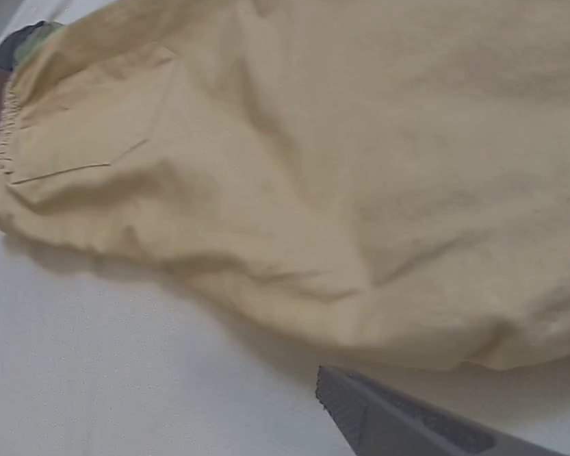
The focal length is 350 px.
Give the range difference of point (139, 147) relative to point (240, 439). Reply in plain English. Seen from the camera, point (139, 147) lies further off than point (240, 439) by about 2.3 inches.
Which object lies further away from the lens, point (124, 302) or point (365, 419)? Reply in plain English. Seen from the camera, of point (124, 302) and point (365, 419) the further one is point (124, 302).
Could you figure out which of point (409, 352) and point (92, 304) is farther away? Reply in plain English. For point (409, 352) versus point (92, 304), the deeper object is point (92, 304).
